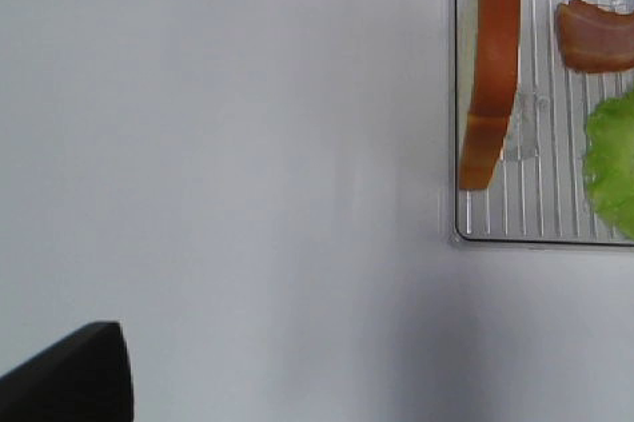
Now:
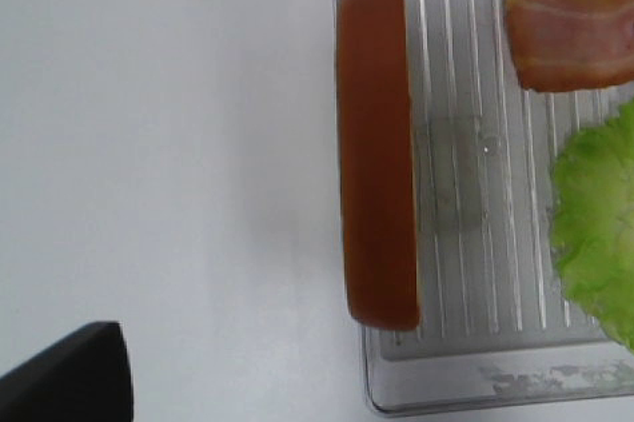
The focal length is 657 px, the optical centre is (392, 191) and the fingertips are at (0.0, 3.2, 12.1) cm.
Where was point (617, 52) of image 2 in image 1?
[633, 47]
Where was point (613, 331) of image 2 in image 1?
[628, 233]
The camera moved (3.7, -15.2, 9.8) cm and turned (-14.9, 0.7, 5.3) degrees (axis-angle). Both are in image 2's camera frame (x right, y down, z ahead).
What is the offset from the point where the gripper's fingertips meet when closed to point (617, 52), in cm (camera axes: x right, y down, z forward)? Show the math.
In image 1: (633, 47)
Lens distortion: small
Without the rotation = (633, 47) rotated by (14.9, -0.7, -5.3) degrees = (624, -171)
Disparity in y = -171 - 52 = -223 px
Pixels from centre = -171 - 191 = -362 px
Depth = (focal length × move down - pixels from centre × move ahead) / disparity = (657 × (-15.2) - (-362) × 9.8) / (-223) = (-9986.4 - (-3547.6)) / (-223) = -6438.8 / (-223) = 28.9 cm
Right of the camera ≈ 9.8 cm
Down from the camera ≈ -6.0 cm
From the fingertips = (right, down, depth) - fingertips = (9.8, -6.0, 28.9) - (0.0, 3.2, 12.1) = (9.8, -9.2, 16.8) cm
Between the fingers? no
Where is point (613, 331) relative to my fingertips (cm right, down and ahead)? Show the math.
In image 1: (628, 233)
Lens distortion: small
Without the rotation = (628, 233) rotated by (14.9, -0.7, -5.3) degrees = (619, 39)
Disparity in y = 39 - 331 = -292 px
Pixels from centre = 39 - 191 = -152 px
Depth = (focal length × move down - pixels from centre × move ahead) / disparity = (657 × (-15.2) - (-152) × 9.8) / (-292) = (-9986.4 - (-1489.6)) / (-292) = -8496.8 / (-292) = 29.1 cm
Right of the camera = (x - centre x) × depth / focal length = (613 - 392) × 29.1 / 657 = 9.8 cm
Down from the camera = (y - centre y) × depth / focal length = (331 - 191) × 29.1 / 657 = 6.2 cm
From the fingertips = (right, down, depth) - fingertips = (9.8, 6.2, 29.1) - (0.0, 3.2, 12.1) = (9.8, 3.0, 17.0) cm
Between the fingers? no
